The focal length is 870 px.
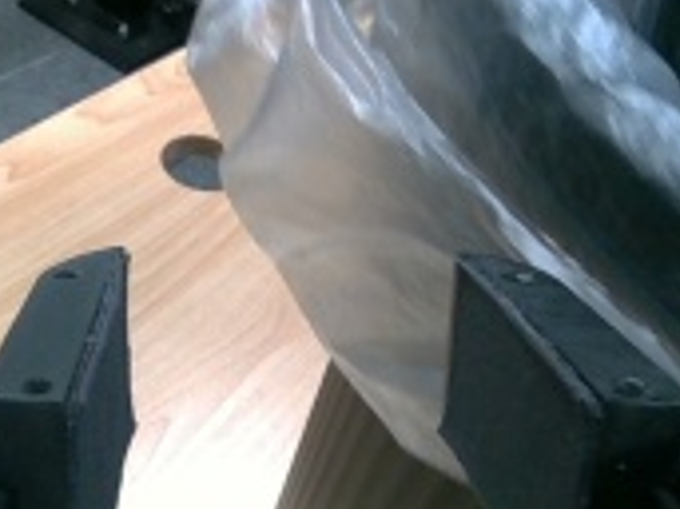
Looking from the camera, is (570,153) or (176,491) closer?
(570,153)

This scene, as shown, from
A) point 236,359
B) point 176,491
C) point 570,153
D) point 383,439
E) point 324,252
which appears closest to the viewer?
point 570,153

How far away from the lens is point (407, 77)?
149 millimetres

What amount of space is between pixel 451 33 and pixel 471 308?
0.06 meters

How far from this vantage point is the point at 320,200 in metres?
0.15

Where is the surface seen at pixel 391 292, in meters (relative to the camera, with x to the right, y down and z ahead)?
(0.008, 0.006, 0.146)

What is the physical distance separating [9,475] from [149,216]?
40.3 cm

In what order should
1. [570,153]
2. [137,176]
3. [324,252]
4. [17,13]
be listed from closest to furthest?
[570,153] → [324,252] → [137,176] → [17,13]

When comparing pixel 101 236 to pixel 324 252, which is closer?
pixel 324 252

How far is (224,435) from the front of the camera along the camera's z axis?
382mm

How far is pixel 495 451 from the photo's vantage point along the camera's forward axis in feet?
0.30

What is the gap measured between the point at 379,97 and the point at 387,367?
0.05 metres

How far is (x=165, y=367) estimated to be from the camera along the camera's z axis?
0.40 meters

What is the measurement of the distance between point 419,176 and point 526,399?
63mm

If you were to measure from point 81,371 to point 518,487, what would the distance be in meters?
0.04

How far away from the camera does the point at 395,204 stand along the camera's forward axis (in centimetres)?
14.5

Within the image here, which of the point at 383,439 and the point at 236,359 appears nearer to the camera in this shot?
the point at 383,439

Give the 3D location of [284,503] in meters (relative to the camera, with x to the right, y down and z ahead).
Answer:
(-0.020, 0.085, 0.295)

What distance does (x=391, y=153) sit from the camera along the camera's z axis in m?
0.14

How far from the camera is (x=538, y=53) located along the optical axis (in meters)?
0.13

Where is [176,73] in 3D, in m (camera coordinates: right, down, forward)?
(-0.108, -0.119, 0.559)

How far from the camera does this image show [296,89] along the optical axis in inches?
6.00

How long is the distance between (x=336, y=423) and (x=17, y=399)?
0.587 feet
